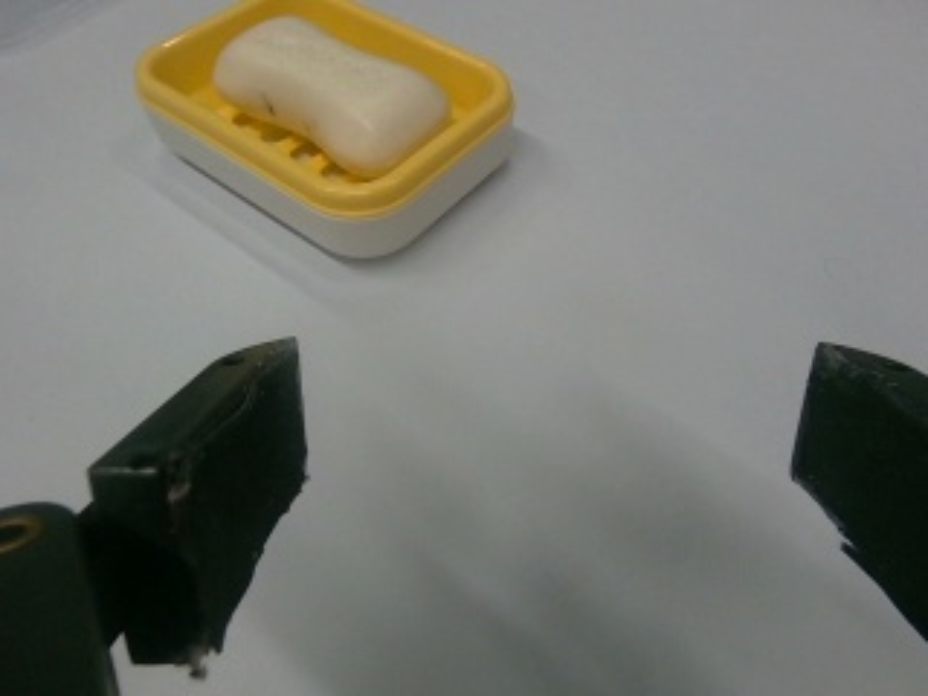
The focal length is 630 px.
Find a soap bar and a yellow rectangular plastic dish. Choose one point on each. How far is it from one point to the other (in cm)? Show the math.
Soap bar: at (340, 94), depth ≈ 21.8 cm
Yellow rectangular plastic dish: at (361, 216), depth ≈ 20.1 cm
Gap across the image ≈ 4.7 cm
Depth gap = 21.8 − 20.1 = 1.7 cm
Straight-line distance = √(gap across the image² + depth gap²) = √(4.7² + 1.7²) = 5.0 cm
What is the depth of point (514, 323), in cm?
21.4
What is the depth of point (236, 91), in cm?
23.4
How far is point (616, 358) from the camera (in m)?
0.207
